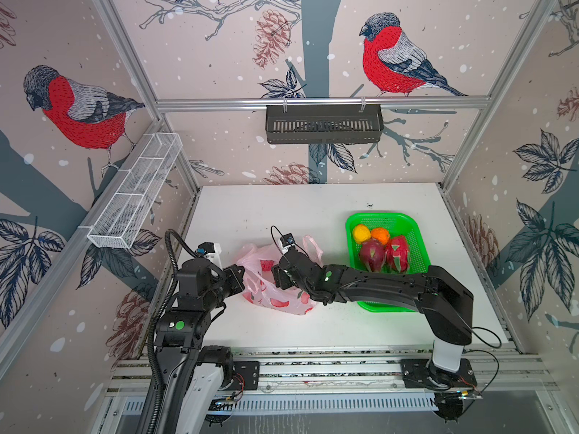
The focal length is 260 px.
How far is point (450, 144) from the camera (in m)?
1.128
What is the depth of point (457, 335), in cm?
47.0
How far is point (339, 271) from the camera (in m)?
0.608
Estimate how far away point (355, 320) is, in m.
0.854
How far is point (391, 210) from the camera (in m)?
1.169
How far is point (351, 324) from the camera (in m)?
0.845
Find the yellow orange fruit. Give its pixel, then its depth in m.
(361, 234), 0.990 m
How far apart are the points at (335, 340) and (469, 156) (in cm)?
93.2
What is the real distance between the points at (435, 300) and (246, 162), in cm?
96.5
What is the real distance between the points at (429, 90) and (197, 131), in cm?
91.1
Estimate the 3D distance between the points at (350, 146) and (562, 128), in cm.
66.7
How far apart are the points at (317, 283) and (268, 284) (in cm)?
18.0
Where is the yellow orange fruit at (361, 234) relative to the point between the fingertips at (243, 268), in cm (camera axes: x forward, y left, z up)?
24.3, -38.7, 7.3
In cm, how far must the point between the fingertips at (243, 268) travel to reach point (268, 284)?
8.6
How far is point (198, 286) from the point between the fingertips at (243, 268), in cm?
22.0
